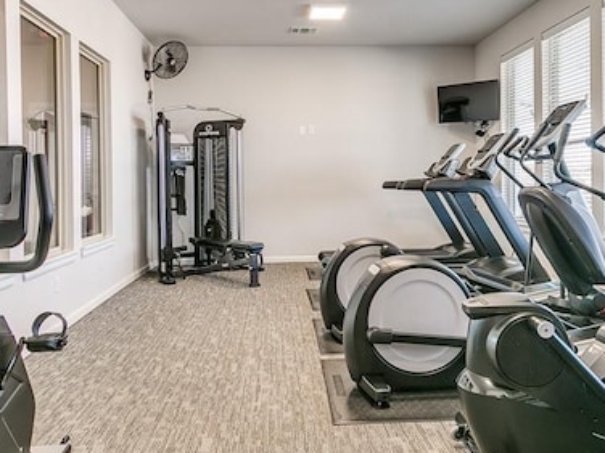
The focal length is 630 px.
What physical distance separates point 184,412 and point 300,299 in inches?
112

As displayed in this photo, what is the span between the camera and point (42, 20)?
14.8 ft

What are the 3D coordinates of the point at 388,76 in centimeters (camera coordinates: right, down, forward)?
(118, -205, 837)

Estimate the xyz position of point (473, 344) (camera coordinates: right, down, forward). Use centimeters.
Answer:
(62, 43, 224)

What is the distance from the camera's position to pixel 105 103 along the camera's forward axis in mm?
6190

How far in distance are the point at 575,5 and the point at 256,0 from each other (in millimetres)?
3015

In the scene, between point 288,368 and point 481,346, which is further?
point 288,368

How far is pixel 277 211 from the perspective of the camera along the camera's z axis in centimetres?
843

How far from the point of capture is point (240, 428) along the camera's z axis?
283 cm

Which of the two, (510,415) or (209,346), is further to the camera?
(209,346)

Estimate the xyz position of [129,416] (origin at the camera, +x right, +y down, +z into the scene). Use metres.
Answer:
(-0.80, 0.88, 3.01)

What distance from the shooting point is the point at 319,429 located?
2788mm

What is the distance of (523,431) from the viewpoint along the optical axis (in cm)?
209

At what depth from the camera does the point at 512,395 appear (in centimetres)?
209

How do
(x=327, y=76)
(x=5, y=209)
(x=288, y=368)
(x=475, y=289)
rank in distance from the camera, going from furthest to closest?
(x=327, y=76) → (x=475, y=289) → (x=288, y=368) → (x=5, y=209)

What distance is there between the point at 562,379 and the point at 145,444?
5.56ft

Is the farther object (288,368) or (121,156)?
(121,156)

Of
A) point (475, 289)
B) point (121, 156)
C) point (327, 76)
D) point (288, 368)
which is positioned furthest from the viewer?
point (327, 76)

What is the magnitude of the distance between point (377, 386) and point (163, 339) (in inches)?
75.0

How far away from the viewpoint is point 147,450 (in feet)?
8.63

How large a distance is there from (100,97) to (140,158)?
5.13ft

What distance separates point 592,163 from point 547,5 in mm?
1860

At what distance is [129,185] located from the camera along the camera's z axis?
278 inches
